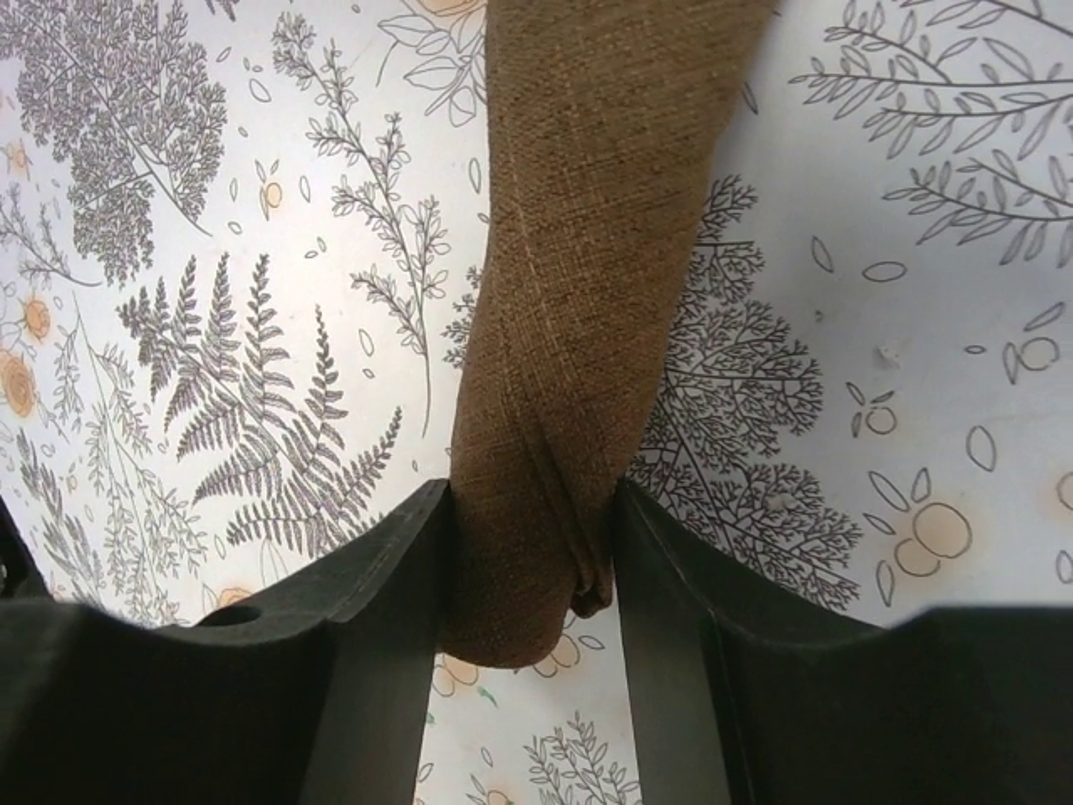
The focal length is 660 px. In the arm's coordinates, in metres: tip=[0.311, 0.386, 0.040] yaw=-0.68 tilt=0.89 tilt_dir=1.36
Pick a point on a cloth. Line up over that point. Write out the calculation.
Cloth: at (597, 183)
Spot straight below the gripper: (530, 494)
Gap right in the image ≈ 0.020 m
Gap up in the image ≈ 0.065 m
Image right, in the arm's axes = (cos(yaw), sin(yaw)) = (cos(-0.68), sin(-0.68)) = (0.778, -0.629)
Image up, in the arm's axes = (-sin(yaw), cos(yaw)) = (0.629, 0.778)
Move = gap right × image right + gap up × image up = 0.020 × (0.778, -0.629) + 0.065 × (0.629, 0.778) = (0.056, 0.038) m
New position = tip + move = (0.311, 0.386) + (0.056, 0.038) = (0.367, 0.424) m
Distance to move = √(0.056² + 0.038²) = 0.068 m
Lined up already (within 0.02 m)? 0.068 ≥ 0.02, so no
